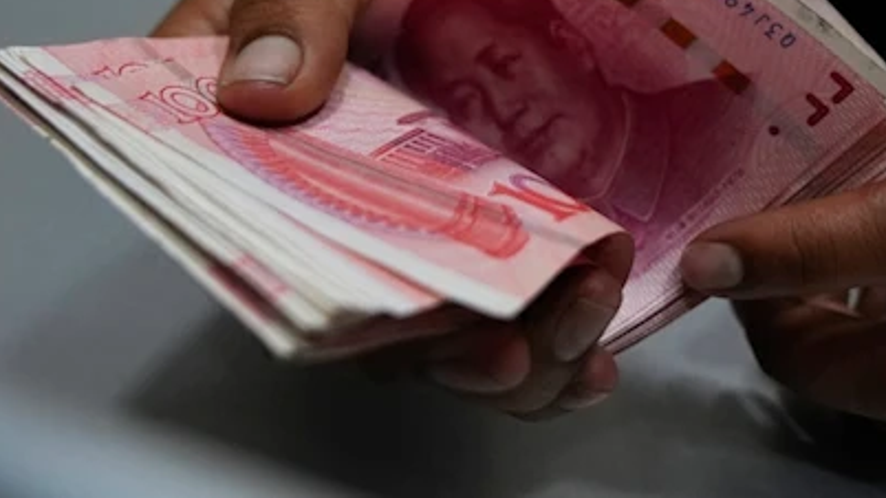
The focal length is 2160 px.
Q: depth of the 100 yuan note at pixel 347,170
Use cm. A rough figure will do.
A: 33 centimetres
